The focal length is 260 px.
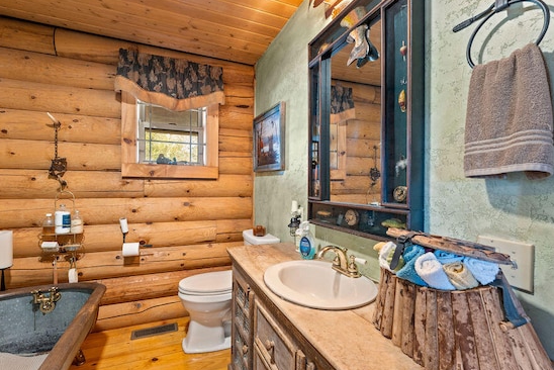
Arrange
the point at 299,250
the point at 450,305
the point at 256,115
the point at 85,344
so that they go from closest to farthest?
the point at 450,305, the point at 299,250, the point at 85,344, the point at 256,115

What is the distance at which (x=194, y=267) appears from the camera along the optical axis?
8.65 ft

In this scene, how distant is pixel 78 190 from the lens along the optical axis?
7.34 ft

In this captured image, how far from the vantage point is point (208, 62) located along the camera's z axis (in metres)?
2.67

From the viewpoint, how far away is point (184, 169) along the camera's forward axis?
2564mm

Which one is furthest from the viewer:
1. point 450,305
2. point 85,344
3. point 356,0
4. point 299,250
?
point 85,344

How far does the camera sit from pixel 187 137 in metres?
2.66

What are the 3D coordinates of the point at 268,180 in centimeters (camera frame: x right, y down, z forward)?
(-9, -4, 248)

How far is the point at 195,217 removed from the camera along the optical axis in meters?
2.64

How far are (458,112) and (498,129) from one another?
20cm

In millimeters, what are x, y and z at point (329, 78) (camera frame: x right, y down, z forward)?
(307, -637, 1579)

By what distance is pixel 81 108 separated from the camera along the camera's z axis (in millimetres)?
2248

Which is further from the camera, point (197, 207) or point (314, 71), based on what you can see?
point (197, 207)

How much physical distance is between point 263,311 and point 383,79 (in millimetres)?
1163

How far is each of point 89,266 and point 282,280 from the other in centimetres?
196

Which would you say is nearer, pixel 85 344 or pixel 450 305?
pixel 450 305

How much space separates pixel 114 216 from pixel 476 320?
260 cm

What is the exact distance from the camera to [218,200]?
274 centimetres

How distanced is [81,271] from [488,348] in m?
2.77

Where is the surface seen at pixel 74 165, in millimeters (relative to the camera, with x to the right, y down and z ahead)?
(-1780, -173, 2224)

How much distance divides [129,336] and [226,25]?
276 cm

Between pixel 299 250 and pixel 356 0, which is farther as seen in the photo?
pixel 299 250

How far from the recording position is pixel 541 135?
26.6 inches
